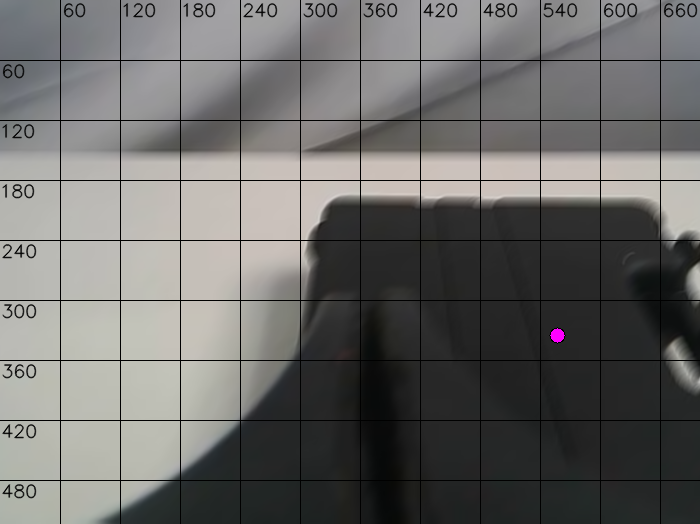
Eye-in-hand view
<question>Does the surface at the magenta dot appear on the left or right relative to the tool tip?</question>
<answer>right</answer>
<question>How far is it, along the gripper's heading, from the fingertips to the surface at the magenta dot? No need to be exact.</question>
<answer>21 centimetres</answer>
